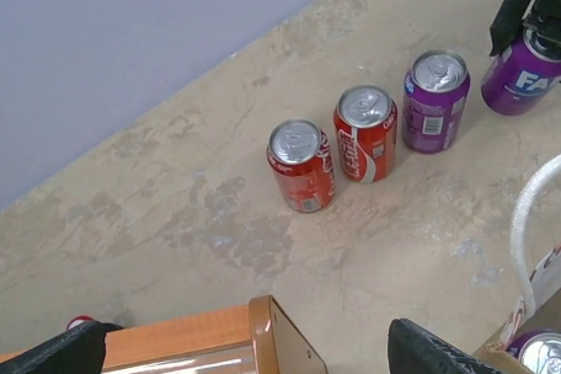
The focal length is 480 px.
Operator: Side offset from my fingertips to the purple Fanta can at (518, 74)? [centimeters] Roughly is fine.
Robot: right 25 centimeters
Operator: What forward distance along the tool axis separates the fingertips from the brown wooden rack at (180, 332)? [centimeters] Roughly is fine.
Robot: approx. 5 centimeters
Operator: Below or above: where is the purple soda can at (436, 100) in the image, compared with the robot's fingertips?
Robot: above
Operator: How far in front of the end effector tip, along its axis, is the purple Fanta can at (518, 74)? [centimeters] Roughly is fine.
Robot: approx. 34 centimeters
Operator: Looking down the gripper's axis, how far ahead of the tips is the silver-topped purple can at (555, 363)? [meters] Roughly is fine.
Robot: approx. 0.10 meters
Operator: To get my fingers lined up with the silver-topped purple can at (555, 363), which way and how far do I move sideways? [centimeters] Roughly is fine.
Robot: right 23 centimeters
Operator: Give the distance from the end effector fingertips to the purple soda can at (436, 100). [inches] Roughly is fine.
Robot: approx. 16 inches
